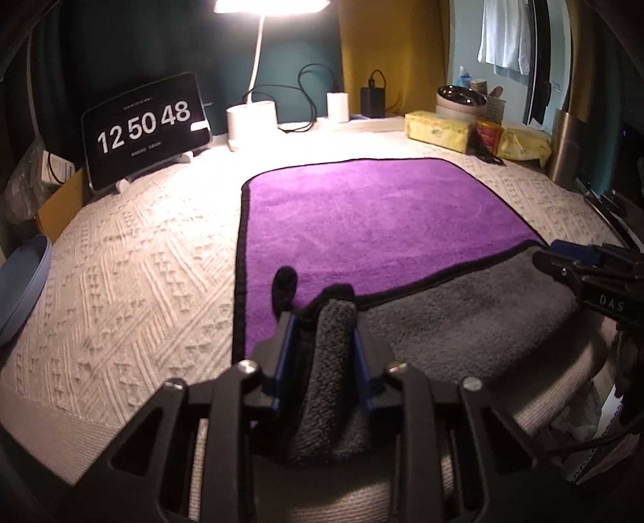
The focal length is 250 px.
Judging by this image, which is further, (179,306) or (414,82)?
(414,82)

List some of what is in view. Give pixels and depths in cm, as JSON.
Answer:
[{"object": "towel", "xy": [374, 225], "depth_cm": 20.4}, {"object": "white textured tablecloth", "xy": [133, 281], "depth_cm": 16.7}]

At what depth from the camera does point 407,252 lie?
0.178 meters

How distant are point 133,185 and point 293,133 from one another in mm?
320

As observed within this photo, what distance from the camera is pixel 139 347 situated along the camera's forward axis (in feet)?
0.407

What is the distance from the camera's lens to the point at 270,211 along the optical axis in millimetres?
225

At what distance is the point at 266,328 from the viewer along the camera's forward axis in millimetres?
136

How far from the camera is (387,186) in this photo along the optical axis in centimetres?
25.6

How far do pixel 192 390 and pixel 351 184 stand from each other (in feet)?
0.796

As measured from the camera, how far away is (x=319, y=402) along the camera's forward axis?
89 millimetres

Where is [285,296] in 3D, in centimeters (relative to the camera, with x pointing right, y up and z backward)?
(-2.1, -2.2, -14.8)

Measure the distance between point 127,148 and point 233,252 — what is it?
358mm

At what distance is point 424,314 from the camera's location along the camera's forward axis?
0.130 metres

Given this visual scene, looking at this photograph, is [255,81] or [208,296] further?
[255,81]

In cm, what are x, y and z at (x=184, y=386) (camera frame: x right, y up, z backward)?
(-4.6, -4.3, -6.6)

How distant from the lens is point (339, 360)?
0.327ft

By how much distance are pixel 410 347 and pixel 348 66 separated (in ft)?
1.820

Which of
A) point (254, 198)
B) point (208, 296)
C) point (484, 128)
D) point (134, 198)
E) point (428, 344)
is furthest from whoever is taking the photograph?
point (484, 128)
